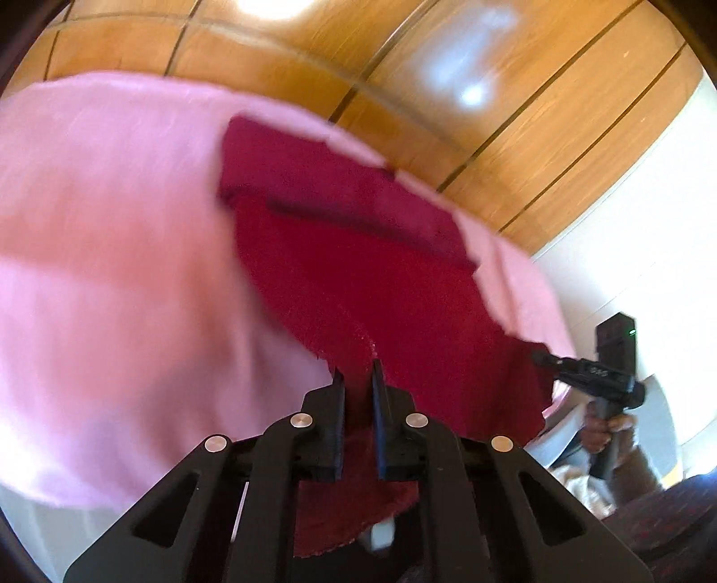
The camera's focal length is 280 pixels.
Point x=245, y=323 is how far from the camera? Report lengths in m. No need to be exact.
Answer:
Approximately 0.18 m.
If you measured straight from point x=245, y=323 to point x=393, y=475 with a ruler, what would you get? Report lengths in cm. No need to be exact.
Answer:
~15 cm
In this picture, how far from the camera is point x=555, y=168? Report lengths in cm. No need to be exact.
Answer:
Roughly 69 cm from the viewpoint.
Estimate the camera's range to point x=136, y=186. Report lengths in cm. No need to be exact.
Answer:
Approximately 18 cm.
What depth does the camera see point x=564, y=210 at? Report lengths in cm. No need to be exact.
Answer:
It's 89 cm away.
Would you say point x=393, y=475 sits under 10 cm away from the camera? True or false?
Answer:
True.
